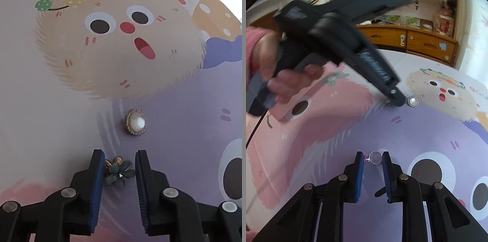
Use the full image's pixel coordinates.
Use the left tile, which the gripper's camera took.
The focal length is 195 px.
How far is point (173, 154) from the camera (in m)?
0.146
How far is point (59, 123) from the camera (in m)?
0.135
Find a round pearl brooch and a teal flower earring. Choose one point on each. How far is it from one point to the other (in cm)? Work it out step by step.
Round pearl brooch: at (136, 122), depth ≈ 14.2 cm
Teal flower earring: at (120, 172), depth ≈ 13.0 cm
Gap across the image ≈ 3.6 cm
Depth gap = 14.2 − 13.0 = 1.2 cm
Straight-line distance = √(gap across the image² + depth gap²) = √(3.6² + 1.2²) = 3.8 cm
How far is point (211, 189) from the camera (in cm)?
14.3
